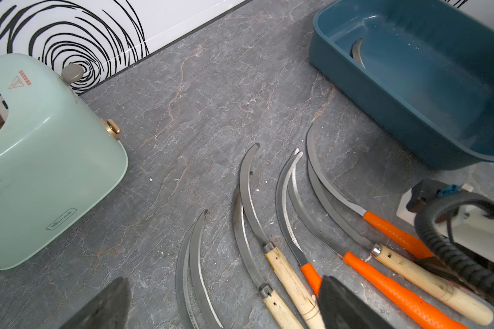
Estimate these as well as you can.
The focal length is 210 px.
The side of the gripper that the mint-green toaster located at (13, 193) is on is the left.
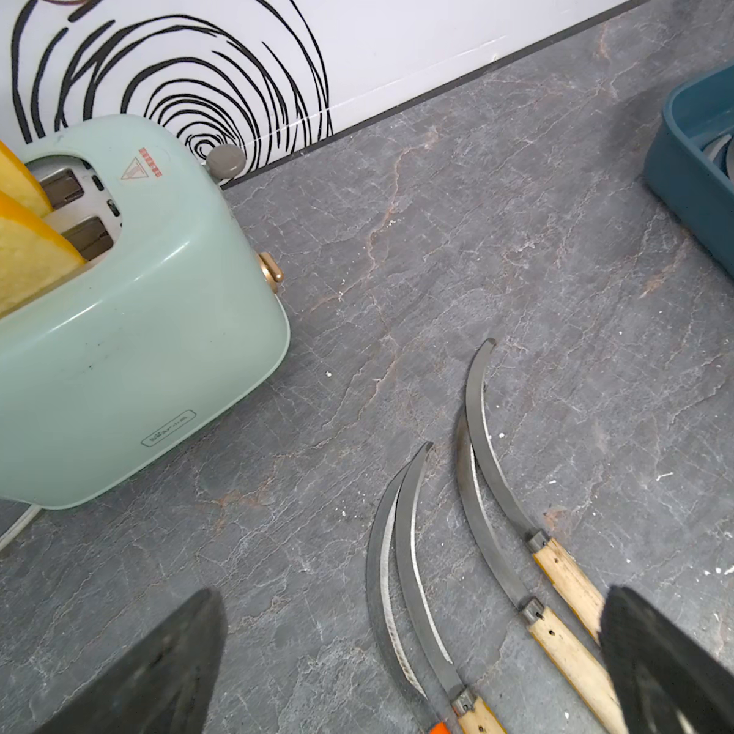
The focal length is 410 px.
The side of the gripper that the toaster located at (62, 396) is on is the left.
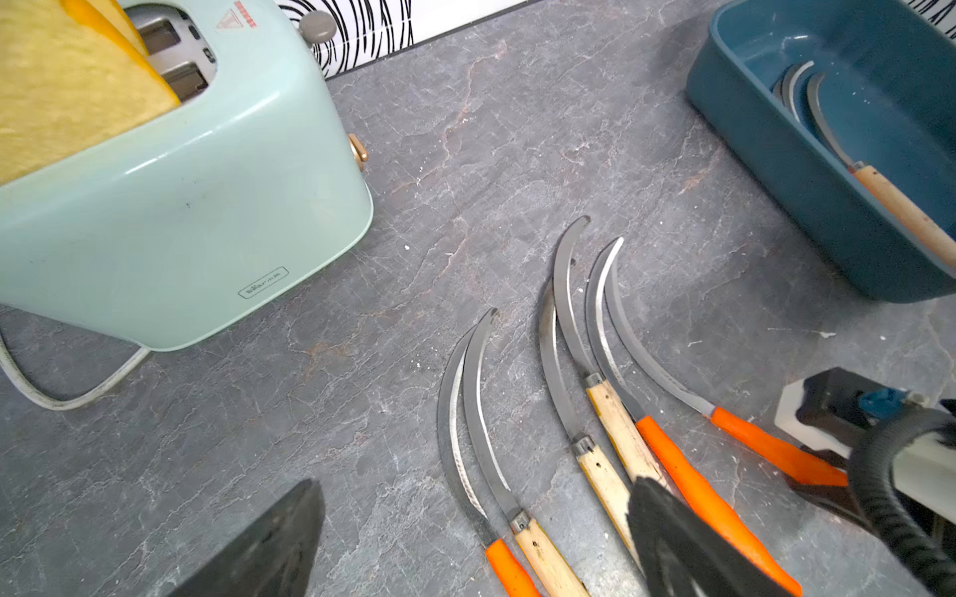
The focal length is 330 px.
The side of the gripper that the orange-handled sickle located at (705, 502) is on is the right.
